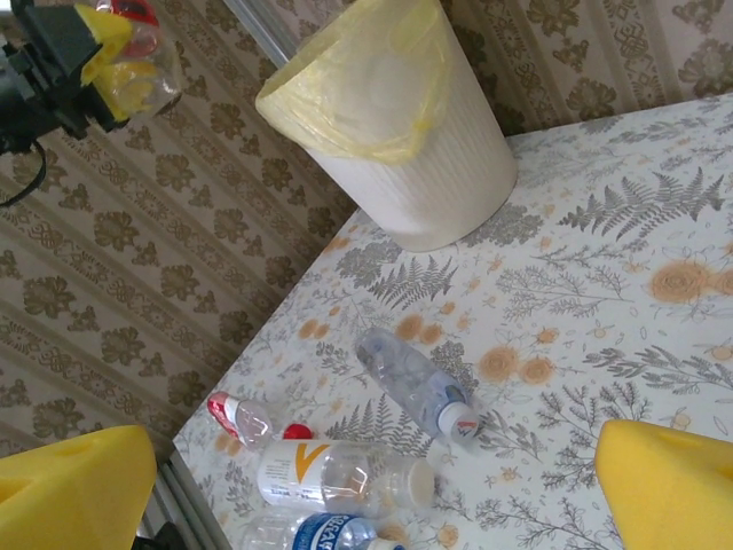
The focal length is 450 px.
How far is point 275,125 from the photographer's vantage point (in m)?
0.56

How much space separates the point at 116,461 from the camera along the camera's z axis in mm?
81

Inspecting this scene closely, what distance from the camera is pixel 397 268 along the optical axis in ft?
2.22

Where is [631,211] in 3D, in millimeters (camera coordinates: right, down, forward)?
(275, -66, 467)

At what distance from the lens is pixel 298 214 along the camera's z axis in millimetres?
932

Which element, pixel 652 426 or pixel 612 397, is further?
pixel 612 397

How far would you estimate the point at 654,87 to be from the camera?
55.3cm

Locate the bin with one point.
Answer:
[435, 172]

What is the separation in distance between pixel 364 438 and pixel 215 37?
0.74 meters

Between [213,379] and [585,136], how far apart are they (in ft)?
2.44

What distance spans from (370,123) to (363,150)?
3.3 cm

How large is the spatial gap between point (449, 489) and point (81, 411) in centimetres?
63.3

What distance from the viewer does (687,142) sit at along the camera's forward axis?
1.580ft

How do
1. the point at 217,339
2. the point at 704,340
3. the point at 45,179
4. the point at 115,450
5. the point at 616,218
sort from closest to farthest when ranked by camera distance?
1. the point at 115,450
2. the point at 704,340
3. the point at 616,218
4. the point at 45,179
5. the point at 217,339

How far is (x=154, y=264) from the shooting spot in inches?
30.40

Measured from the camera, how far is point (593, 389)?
1.200 ft

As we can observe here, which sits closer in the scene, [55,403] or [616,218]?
[616,218]

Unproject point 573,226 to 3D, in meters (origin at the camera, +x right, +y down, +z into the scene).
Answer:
(0.231, -0.055, 0.506)
